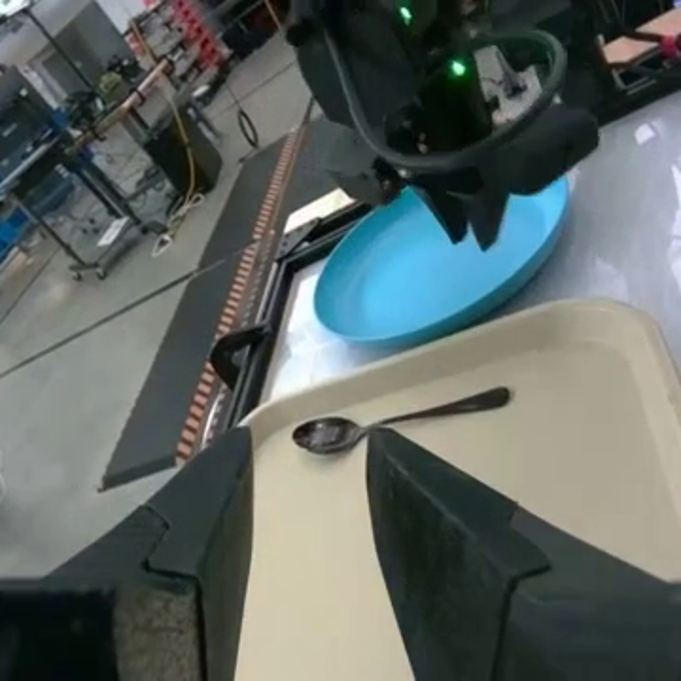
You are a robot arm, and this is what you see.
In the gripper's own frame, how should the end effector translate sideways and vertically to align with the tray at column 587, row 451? right: 18.8 centimetres / down: 12.8 centimetres
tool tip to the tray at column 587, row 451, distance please 32.1 centimetres
